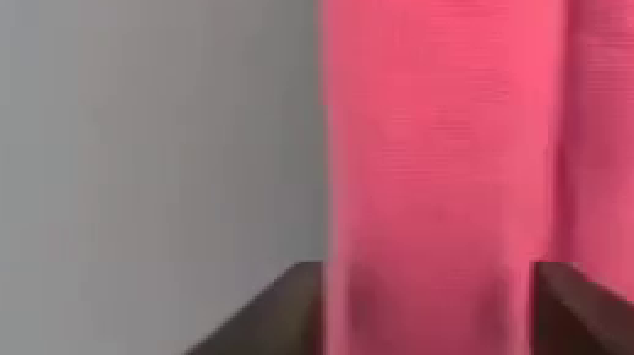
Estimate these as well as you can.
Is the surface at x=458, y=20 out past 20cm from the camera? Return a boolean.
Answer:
false
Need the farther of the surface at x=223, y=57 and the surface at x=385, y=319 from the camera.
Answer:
surface at x=223, y=57
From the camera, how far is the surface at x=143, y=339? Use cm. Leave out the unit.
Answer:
16.4
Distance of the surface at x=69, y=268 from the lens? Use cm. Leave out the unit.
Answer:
16.7
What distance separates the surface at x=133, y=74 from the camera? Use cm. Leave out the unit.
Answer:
15.9
